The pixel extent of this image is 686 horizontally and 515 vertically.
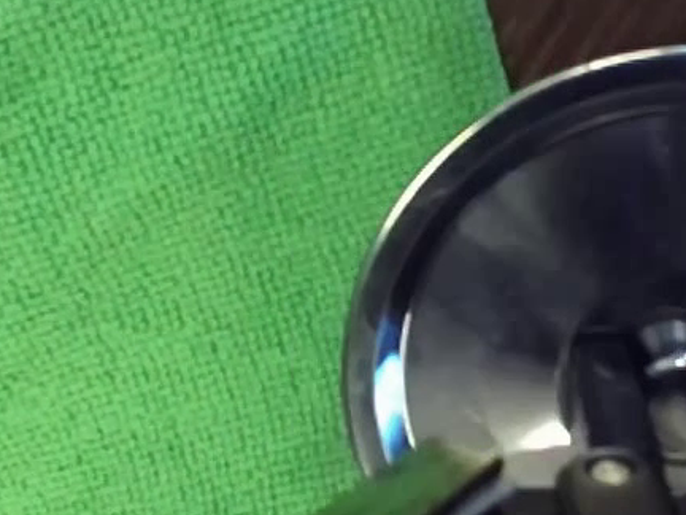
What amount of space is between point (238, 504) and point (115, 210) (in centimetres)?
6.0

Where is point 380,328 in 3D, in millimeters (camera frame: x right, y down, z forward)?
(6, 11, 177)

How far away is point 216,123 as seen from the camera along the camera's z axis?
0.197 meters

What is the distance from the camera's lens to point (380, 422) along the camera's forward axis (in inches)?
7.14

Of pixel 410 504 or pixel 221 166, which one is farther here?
pixel 221 166

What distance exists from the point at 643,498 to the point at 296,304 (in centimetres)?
10.1

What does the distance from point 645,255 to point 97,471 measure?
113mm

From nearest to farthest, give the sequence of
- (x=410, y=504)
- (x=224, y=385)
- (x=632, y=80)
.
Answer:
(x=410, y=504) < (x=632, y=80) < (x=224, y=385)

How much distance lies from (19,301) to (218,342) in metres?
0.034

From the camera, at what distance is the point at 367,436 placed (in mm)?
182

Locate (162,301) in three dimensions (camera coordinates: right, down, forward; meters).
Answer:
(-0.031, 0.008, 0.212)

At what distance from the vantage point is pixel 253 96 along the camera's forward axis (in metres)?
0.195

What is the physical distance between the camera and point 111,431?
0.221 m

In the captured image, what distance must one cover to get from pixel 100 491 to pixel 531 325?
9.5 centimetres

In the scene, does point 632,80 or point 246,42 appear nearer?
point 632,80

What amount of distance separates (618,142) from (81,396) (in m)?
0.111

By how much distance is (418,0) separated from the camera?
7.39 inches

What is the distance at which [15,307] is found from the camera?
0.699ft

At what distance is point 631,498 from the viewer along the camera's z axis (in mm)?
117

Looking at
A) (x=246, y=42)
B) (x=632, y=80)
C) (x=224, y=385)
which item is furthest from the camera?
(x=224, y=385)

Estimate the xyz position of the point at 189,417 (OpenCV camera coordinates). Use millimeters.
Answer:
(-27, 29, 218)

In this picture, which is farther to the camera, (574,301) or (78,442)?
(78,442)

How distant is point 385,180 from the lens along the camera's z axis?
0.653ft
